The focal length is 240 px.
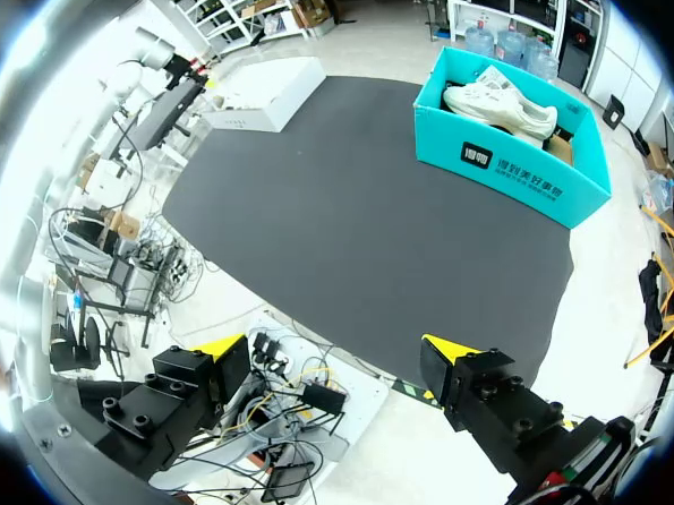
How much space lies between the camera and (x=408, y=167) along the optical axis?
18.89 inches

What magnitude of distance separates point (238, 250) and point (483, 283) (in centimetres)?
53.3

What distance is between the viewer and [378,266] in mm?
438

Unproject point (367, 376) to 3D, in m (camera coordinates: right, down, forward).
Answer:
(0.139, 0.563, 0.980)

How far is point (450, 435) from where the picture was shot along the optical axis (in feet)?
2.679

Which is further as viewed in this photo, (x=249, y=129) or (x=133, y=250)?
(x=133, y=250)

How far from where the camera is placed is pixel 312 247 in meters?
0.489

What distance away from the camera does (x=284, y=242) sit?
20.11 inches

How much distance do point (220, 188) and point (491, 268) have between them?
71.6 cm

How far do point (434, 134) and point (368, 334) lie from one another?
0.384 metres

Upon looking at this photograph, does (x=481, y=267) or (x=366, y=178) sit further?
(x=366, y=178)

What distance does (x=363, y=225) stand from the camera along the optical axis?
470 mm

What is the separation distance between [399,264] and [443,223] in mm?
118

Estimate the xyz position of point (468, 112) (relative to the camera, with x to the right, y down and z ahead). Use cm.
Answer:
(30.9, -33.0, 43.2)

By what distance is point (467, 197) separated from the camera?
423 mm

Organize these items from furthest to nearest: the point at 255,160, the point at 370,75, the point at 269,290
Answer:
the point at 370,75
the point at 255,160
the point at 269,290

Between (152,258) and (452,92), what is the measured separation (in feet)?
7.588

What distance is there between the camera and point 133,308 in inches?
56.07

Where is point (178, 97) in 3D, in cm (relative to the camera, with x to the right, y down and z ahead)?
(-116.5, -114.4, 119.7)

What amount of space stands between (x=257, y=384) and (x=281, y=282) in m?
0.842

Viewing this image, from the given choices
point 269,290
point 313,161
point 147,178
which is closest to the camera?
point 269,290

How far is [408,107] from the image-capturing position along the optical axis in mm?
531

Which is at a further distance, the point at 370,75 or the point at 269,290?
the point at 370,75
